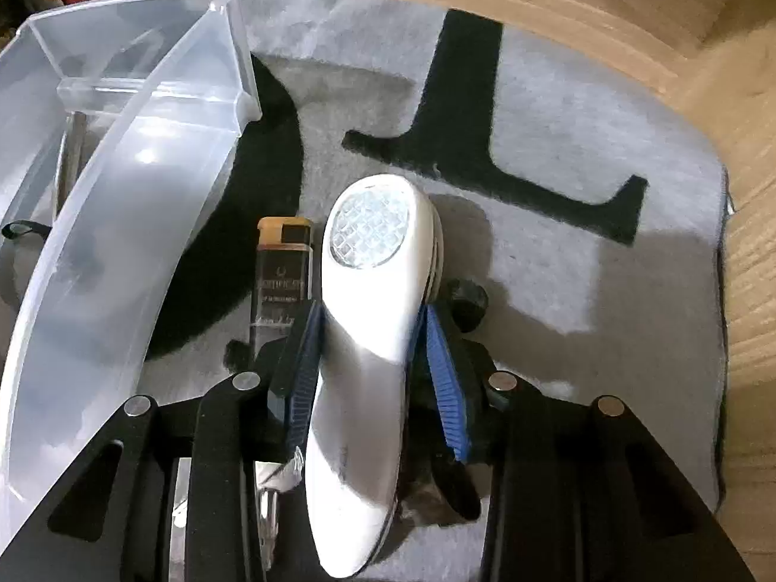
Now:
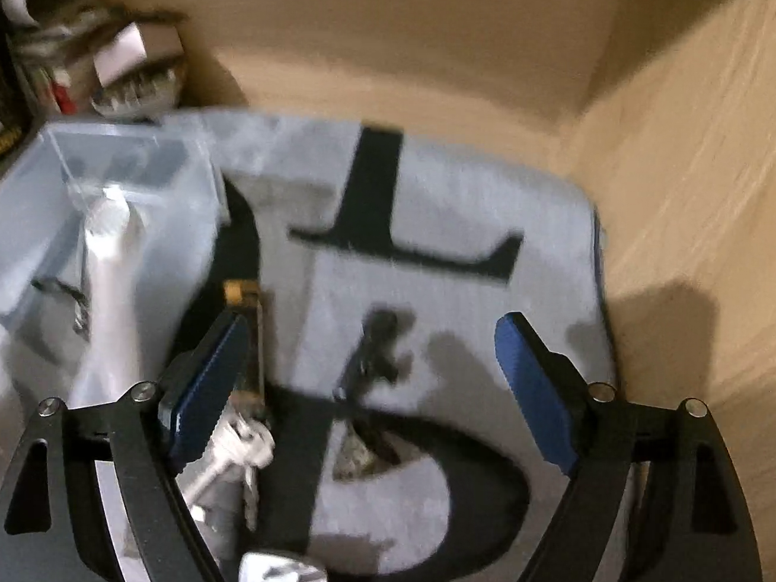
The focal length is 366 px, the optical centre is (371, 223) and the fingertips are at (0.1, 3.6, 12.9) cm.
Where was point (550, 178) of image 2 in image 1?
[676, 117]
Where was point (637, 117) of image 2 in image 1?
out of view
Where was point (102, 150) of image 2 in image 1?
[98, 35]
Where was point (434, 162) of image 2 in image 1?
[543, 66]
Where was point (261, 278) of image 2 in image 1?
[304, 198]
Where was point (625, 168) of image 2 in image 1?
[764, 127]
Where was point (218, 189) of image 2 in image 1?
[243, 71]
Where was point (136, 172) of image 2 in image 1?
[143, 60]
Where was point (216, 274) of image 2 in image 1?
[239, 187]
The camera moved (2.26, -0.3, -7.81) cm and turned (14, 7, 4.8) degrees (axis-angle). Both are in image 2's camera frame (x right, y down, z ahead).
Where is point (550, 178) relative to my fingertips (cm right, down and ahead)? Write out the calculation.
Match in image 1: (676, 117)
Lens distortion: too large to triangulate
Depth ≈ 29.6 cm
Right of the camera ≈ 15.9 cm
Down from the camera ≈ -3.9 cm
Offset = (right, down, depth) - fingertips = (15.9, -3.9, 29.6) - (0.1, 3.6, 12.9) = (15.8, -7.5, 16.7) cm
Between the fingers? no
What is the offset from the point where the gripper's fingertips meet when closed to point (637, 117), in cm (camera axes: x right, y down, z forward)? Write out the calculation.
Match in image 1: out of view, so can't triangulate
Depth ≈ 22.7 cm
Right of the camera ≈ 21.4 cm
Down from the camera ≈ -8.5 cm
Offset = (right, down, depth) - fingertips = (21.4, -8.5, 22.7) - (0.1, 3.6, 12.9) = (21.3, -12.1, 9.8) cm
Between the fingers? no
